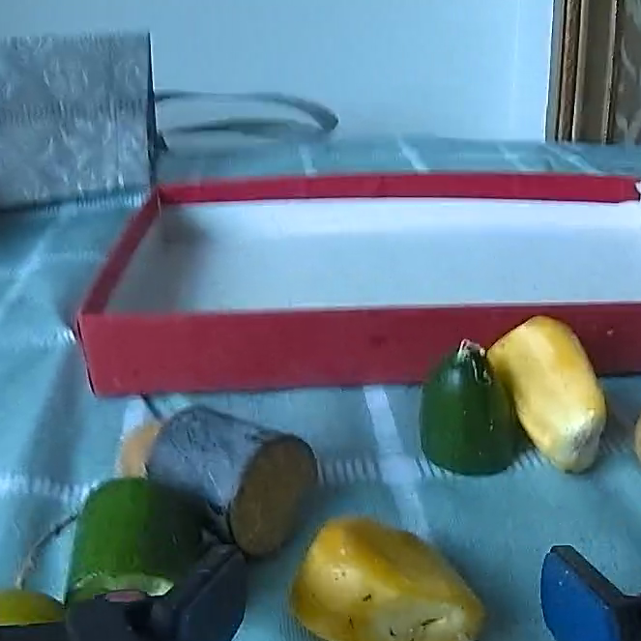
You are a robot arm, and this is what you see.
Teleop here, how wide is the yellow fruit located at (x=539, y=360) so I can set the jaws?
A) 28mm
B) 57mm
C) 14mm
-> A
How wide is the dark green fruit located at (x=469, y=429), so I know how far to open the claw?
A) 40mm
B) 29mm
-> B
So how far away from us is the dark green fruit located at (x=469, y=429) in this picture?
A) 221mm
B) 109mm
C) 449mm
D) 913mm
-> A
